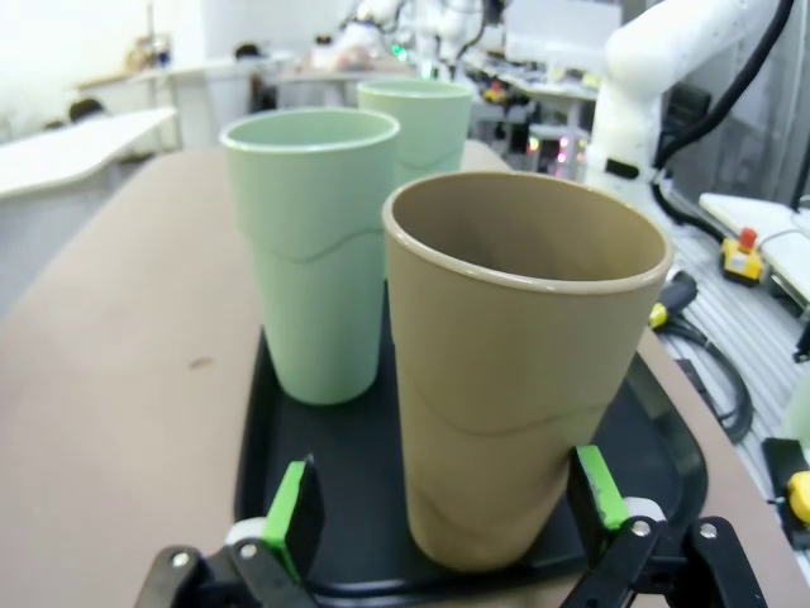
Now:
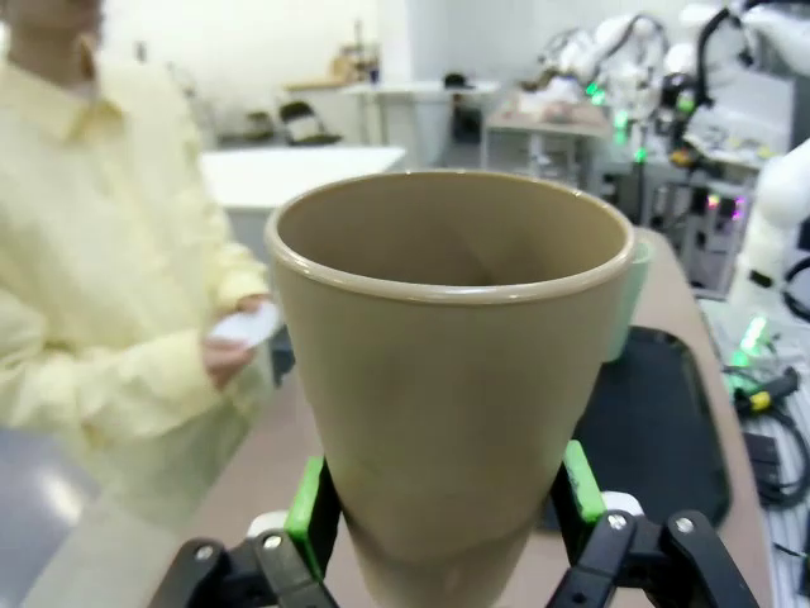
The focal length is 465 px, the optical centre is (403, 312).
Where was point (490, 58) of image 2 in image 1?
[288, 32]
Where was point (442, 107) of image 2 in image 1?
[236, 82]
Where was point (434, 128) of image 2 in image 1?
[231, 109]
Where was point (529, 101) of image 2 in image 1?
[323, 55]
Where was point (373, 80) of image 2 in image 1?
[163, 63]
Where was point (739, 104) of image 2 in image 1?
[556, 33]
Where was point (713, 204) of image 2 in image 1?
[534, 146]
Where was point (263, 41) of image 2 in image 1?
[58, 42]
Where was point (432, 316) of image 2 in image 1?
moved
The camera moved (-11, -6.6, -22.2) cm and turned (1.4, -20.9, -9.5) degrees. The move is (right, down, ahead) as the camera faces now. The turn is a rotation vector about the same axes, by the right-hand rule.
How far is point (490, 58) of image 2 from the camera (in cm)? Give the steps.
Same point in image 1: (288, 32)
Lens distortion: too large to triangulate
Estimated depth ≈ 431.5 cm
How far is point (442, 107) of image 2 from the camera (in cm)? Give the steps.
Same point in image 1: (236, 82)
Lens distortion: too large to triangulate
Estimated depth ≈ 413.9 cm
